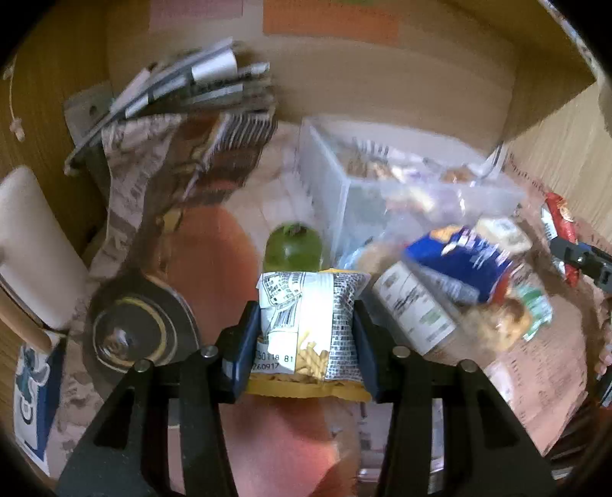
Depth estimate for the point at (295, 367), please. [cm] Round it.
9 cm
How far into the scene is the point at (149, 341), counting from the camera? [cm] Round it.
13 cm
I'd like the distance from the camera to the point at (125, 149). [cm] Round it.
15 cm
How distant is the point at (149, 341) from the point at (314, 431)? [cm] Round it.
12 cm
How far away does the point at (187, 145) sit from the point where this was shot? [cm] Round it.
20 cm
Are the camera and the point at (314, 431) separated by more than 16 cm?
No
